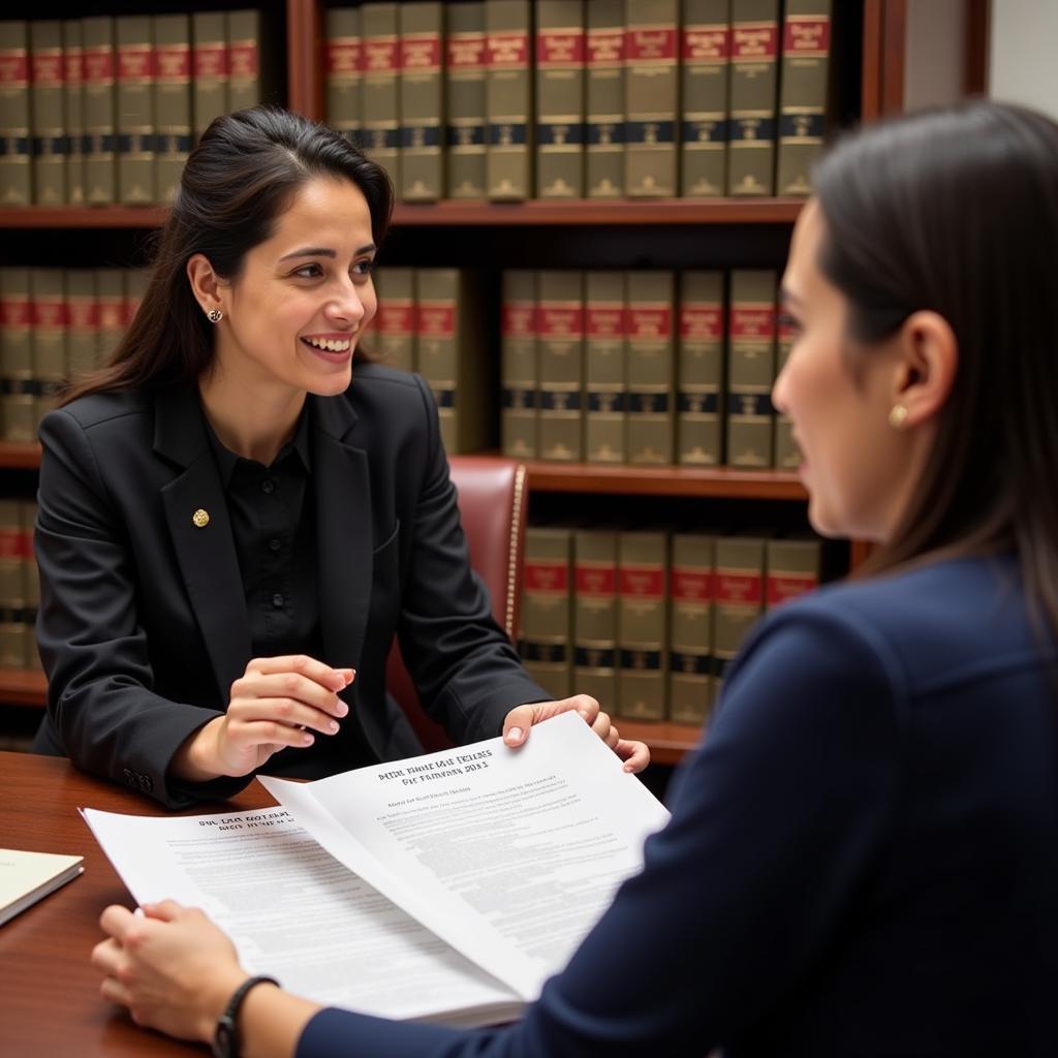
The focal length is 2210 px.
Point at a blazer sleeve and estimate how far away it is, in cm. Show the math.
Location: (100, 628)
Edge pixels: (47, 415), (164, 803)
Apparent size = sqrt((164 - 47)^2 + (803 - 415)^2) = 405 px
Physical size ≈ 36.4 cm
Depth = focal length * physical size / apparent size = 2210 * 36.4 / 405 = 198.6 cm
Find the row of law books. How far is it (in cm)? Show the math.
Location: (650, 613)
Edge pixels: (519, 638), (817, 581)
Apparent size = sqrt((817 - 519)^2 + (638 - 581)^2) = 303 px
Physical size ≈ 39.6 cm
Depth = focal length * physical size / apparent size = 2210 * 39.6 / 303 = 288.8 cm
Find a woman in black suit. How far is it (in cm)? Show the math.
Location: (262, 504)
Edge pixels: (247, 114), (268, 769)
Apparent size = sqrt((268 - 247)^2 + (769 - 114)^2) = 655 px
Physical size ≈ 63.7 cm
Depth = focal length * physical size / apparent size = 2210 * 63.7 / 655 = 214.9 cm
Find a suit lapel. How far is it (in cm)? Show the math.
Location: (201, 538)
Edge pixels: (174, 386), (226, 699)
Apparent size = sqrt((226 - 174)^2 + (699 - 386)^2) = 317 px
Physical size ≈ 29.9 cm
Depth = focal length * physical size / apparent size = 2210 * 29.9 / 317 = 208.5 cm
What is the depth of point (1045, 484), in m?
1.315
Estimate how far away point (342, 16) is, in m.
2.863
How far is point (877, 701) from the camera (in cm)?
126.1
